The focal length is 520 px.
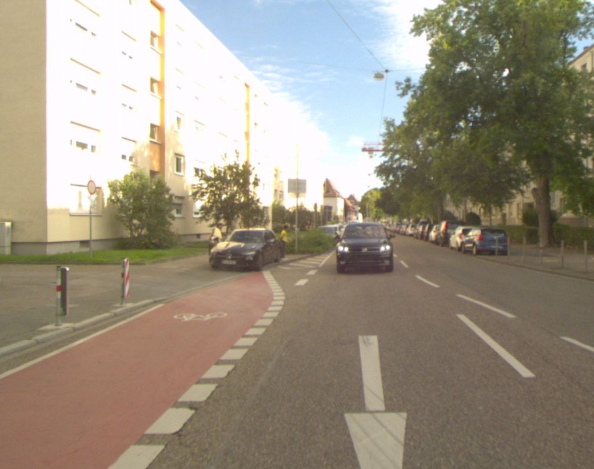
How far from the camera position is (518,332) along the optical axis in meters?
7.61

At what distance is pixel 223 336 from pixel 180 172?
28807 mm

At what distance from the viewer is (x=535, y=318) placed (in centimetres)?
869

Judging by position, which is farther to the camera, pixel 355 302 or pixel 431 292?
pixel 431 292

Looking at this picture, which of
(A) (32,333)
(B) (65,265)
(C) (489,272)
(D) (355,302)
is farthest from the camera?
(B) (65,265)

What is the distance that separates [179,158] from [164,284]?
2290 centimetres

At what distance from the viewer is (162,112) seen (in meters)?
32.7

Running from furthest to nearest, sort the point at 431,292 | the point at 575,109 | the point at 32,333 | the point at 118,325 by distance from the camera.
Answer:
the point at 575,109 > the point at 431,292 > the point at 118,325 > the point at 32,333

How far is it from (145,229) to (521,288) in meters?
19.0

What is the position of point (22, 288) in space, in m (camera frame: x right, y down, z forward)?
(-6.92, 1.38, 14.18)

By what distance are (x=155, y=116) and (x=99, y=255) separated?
12.3m

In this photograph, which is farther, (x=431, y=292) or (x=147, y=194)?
(x=147, y=194)

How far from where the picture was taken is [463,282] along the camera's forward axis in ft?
46.7

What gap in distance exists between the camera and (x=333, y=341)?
763 centimetres

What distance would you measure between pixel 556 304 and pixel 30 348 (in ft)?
30.7

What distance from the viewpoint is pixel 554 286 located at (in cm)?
1304

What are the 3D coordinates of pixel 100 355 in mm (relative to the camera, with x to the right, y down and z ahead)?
(-2596, 1628, 7373)

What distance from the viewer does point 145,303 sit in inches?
472

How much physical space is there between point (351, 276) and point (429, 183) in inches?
2079

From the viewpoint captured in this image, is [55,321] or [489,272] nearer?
[55,321]

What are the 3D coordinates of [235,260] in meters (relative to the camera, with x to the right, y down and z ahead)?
(-1.98, 0.89, 18.12)

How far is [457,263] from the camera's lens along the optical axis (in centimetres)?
2096

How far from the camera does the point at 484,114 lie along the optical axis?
27.5 meters
